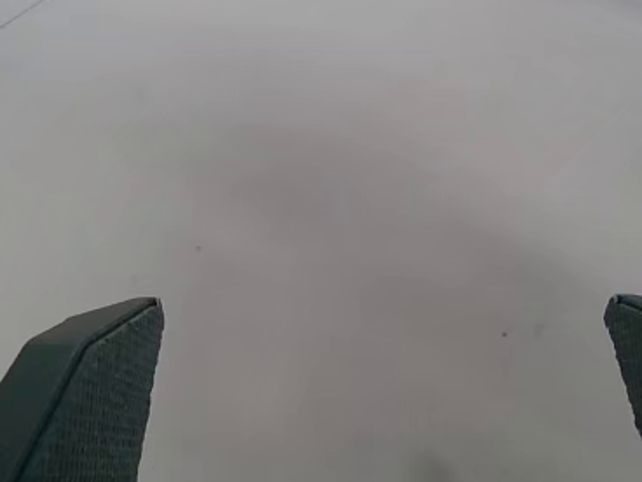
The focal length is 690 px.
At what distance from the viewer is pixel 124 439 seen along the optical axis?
0.08 m

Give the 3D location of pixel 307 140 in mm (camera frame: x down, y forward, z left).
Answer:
(-27, 187, 4)

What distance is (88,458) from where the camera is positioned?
7.1cm

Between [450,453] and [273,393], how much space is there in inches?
1.45

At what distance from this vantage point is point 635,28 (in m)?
0.22

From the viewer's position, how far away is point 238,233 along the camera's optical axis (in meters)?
0.17

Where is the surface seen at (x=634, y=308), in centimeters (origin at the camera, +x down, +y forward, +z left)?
(1.0, 9.6, -4.4)

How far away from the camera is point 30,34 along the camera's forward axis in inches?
8.60

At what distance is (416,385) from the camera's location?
0.460 ft

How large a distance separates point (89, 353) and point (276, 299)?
7.9 cm

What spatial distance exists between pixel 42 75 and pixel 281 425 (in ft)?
0.44

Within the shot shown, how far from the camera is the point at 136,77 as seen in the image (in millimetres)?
205

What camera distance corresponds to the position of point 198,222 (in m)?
0.17

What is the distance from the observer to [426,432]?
134mm

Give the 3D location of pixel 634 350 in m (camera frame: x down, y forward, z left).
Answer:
(0.015, 0.095, -0.044)
